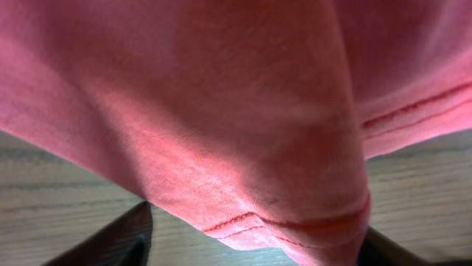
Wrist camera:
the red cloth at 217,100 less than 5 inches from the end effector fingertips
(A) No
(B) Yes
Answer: (B) Yes
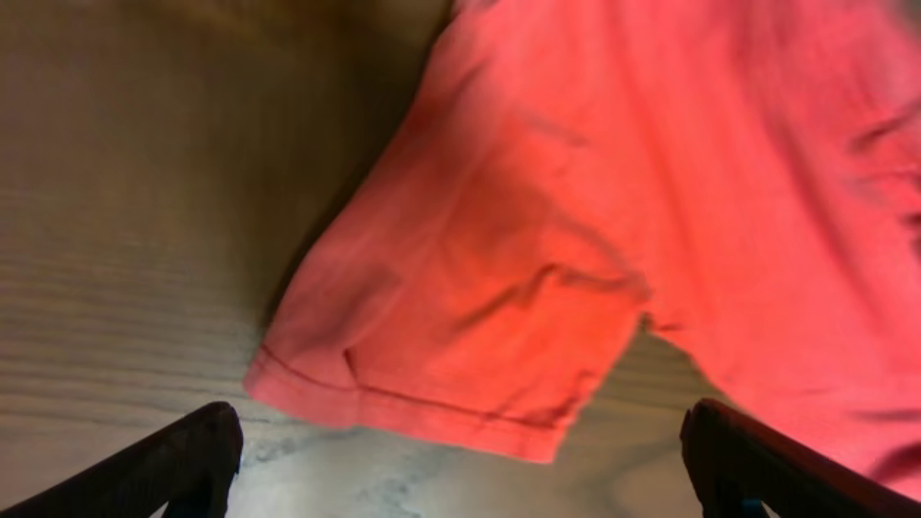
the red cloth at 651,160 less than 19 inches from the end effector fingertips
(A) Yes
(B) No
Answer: (A) Yes
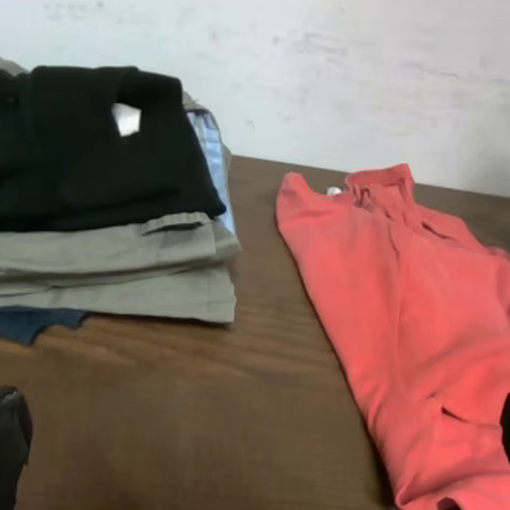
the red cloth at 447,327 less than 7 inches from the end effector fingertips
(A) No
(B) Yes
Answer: (A) No
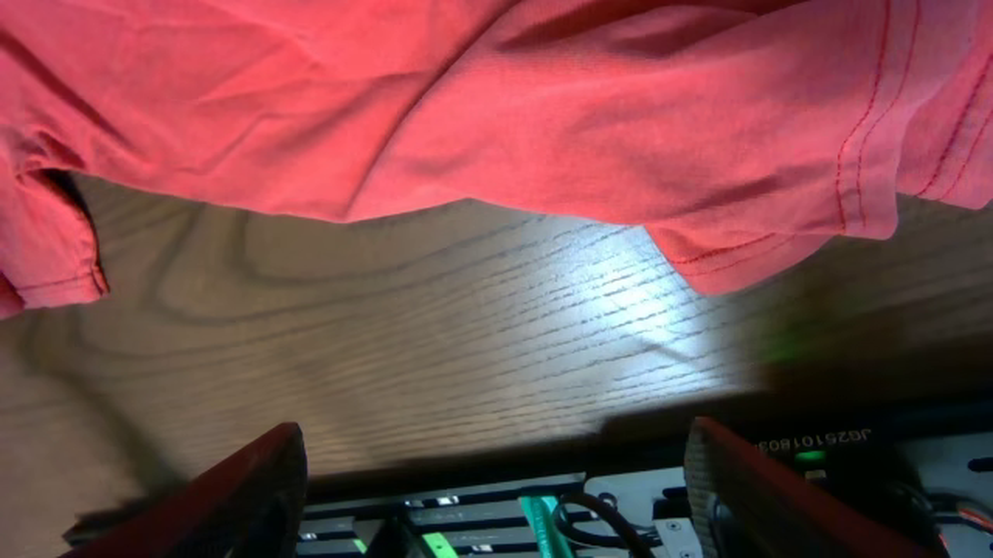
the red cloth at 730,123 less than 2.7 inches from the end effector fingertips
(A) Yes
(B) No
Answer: (B) No
